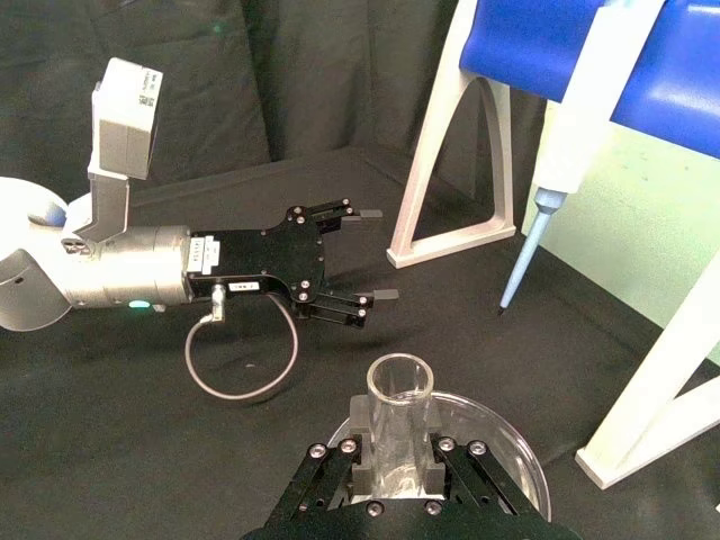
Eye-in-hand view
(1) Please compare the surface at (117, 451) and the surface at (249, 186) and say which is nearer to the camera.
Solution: The surface at (117, 451).
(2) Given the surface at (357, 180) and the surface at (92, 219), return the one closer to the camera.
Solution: The surface at (92, 219).
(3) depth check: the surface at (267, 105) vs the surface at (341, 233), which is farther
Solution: The surface at (267, 105).
